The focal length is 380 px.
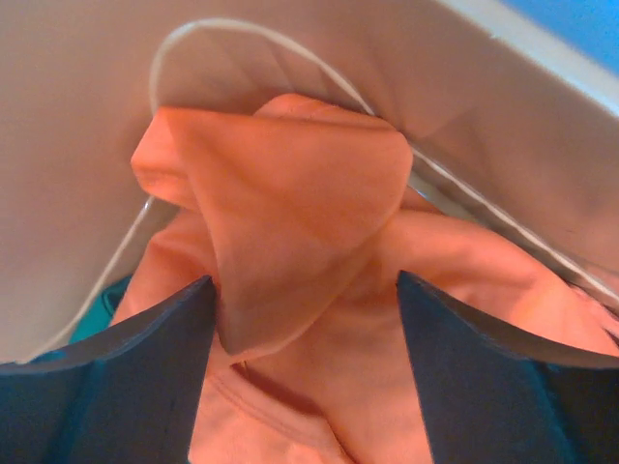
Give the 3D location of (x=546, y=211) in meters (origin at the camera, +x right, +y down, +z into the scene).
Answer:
(0.088, -0.010, 0.139)

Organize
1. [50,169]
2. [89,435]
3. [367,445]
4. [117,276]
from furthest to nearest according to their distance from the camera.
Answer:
[117,276] > [367,445] > [50,169] > [89,435]

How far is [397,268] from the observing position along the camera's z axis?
0.164 metres

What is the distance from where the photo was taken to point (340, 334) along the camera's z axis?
0.543 ft

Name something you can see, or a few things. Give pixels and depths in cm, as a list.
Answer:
- bin (88, 107): 13.4 cm
- orange t-shirt (291, 214): 13.7 cm

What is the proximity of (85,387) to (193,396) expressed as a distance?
61 millimetres

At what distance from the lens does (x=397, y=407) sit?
157 millimetres

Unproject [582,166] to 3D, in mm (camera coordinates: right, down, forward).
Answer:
(76, -20, 105)

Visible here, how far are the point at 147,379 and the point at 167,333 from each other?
1.4 centimetres

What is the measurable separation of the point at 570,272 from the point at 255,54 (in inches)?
6.45

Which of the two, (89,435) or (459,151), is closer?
(89,435)

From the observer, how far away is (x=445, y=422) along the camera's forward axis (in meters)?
0.099

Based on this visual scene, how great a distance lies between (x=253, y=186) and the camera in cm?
13.7

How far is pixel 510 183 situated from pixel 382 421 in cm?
10.9

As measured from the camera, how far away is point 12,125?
0.118m

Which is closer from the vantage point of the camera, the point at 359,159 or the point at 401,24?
the point at 401,24

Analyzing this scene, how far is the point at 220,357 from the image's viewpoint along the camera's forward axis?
13.7 centimetres

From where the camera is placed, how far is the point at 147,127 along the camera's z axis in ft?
0.528
